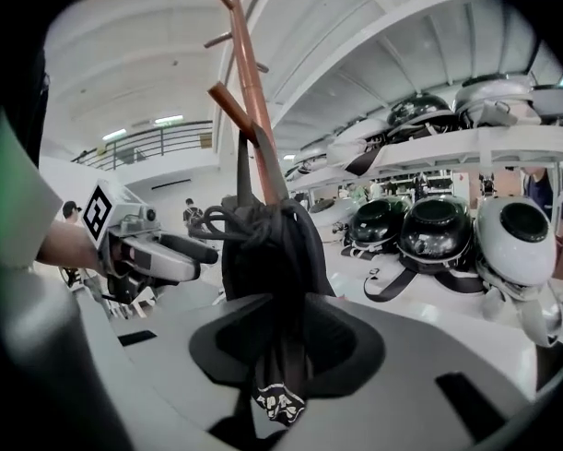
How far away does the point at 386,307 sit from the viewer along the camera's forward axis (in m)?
0.342

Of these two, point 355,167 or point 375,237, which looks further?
point 375,237

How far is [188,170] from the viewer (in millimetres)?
3360

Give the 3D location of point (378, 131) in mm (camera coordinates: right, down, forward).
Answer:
(418, -412, 464)

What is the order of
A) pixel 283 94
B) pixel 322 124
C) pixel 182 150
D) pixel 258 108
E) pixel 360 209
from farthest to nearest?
pixel 182 150 → pixel 283 94 → pixel 322 124 → pixel 360 209 → pixel 258 108

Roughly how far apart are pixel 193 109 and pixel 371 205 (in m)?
5.193

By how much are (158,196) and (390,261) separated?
5127mm

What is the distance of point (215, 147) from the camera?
3.170 metres

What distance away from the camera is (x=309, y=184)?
71.9 centimetres

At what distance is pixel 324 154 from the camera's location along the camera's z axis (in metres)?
0.783

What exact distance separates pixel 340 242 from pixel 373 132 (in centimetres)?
63.1

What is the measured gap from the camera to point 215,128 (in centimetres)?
238.3

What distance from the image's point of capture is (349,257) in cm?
65.9

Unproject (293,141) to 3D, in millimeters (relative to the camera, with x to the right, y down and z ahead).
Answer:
(108, -790, 1196)

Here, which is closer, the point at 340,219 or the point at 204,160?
the point at 340,219

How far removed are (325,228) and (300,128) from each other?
784 mm

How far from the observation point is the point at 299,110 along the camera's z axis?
0.680m
